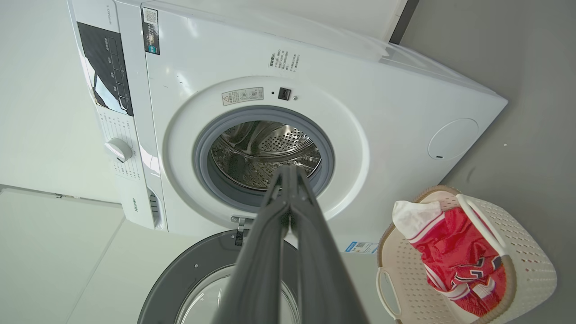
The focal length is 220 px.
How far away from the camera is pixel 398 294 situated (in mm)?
526

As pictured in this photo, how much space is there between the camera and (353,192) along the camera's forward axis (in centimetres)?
59.8

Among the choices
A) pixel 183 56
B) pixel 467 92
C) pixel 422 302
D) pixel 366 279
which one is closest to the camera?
pixel 183 56

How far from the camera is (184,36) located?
0.350m

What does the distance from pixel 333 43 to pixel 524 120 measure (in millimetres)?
427

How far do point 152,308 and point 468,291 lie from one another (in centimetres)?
69.3

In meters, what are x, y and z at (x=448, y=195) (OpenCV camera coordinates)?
(0.344, 0.075, 0.462)

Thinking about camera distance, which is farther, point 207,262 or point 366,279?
point 366,279

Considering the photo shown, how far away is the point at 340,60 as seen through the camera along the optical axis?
0.380 metres

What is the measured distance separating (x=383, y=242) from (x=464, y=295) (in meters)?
0.194

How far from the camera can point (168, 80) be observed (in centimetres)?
39.3

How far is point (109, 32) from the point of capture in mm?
346

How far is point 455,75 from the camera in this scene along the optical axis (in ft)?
1.703

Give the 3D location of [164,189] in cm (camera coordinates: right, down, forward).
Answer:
(-31.2, 7.5, 56.8)

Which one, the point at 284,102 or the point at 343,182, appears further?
the point at 343,182

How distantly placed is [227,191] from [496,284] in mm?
633

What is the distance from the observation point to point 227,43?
0.357 m

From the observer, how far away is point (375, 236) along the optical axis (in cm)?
73.0

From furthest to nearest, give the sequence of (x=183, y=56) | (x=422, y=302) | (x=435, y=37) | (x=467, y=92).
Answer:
(x=435, y=37) → (x=422, y=302) → (x=467, y=92) → (x=183, y=56)

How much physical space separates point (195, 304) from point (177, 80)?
51.1cm

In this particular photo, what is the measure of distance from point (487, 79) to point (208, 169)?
72.1 centimetres

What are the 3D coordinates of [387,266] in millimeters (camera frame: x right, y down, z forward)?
(264, 279, 574)

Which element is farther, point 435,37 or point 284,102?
point 435,37
